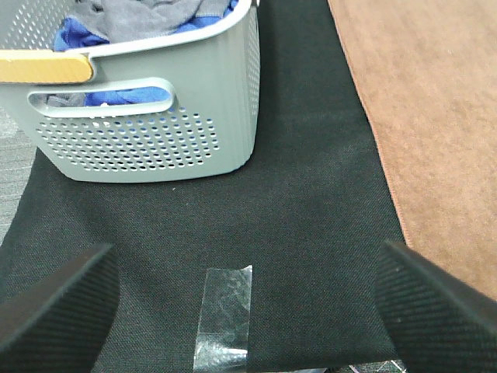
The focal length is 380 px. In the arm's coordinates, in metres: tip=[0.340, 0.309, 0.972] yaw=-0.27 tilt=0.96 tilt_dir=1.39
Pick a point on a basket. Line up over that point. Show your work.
Basket: pixel (154, 132)
Going straight down, the gripper lands at: (276, 370)
Offset right in the image ~ -0.102 m
Offset up in the image ~ 0.188 m
Image right, in the arm's axes = (cos(yaw), sin(yaw)) = (cos(-0.27), sin(-0.27)) = (0.964, -0.267)
Image up, in the arm's axes = (-sin(yaw), cos(yaw)) = (0.267, 0.964)
Move = offset right * image right + offset up * image up = -0.102 * (0.964, -0.267) + 0.188 * (0.267, 0.964) = (-0.048, 0.208) m
Goal = tip + move = (0.340, 0.309) + (-0.048, 0.208) = (0.292, 0.517) m
Length of the move = sqrt((-0.048)**2 + 0.208**2) = 0.213 m
Lined up before moving (within 0.02 m)? 0.213 >= 0.02, so no
